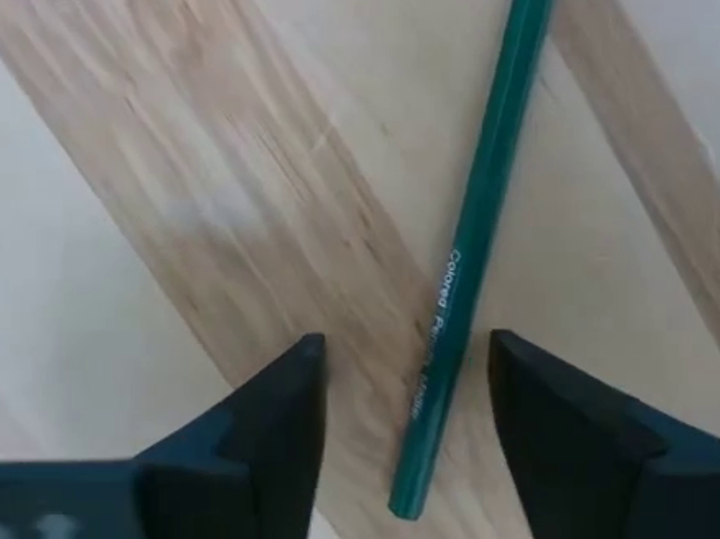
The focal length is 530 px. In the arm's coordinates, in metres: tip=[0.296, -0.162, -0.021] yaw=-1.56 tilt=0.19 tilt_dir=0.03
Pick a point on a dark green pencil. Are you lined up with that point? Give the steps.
Dark green pencil: at (471, 259)
Going straight down, the gripper lands at: (405, 356)
Gap right in the image ≈ 0.010 m
Gap up in the image ≈ 0.023 m
Image right, in the arm's axes = (cos(yaw), sin(yaw)) = (cos(-1.56), sin(-1.56)) = (0.011, -1.000)
Image up, in the arm's axes = (-sin(yaw), cos(yaw)) = (1.000, 0.011)
Move = gap right × image right + gap up × image up = 0.010 × (0.011, -1.000) + 0.023 × (1.000, 0.011) = (0.023, -0.010) m
Target = tip + move = (0.296, -0.162) + (0.023, -0.010) = (0.319, -0.172) m
Length of the move = √(0.023² + (-0.010)²) = 0.025 m
Lined up (within 0.02 m)? 0.025 ≥ 0.02, so no
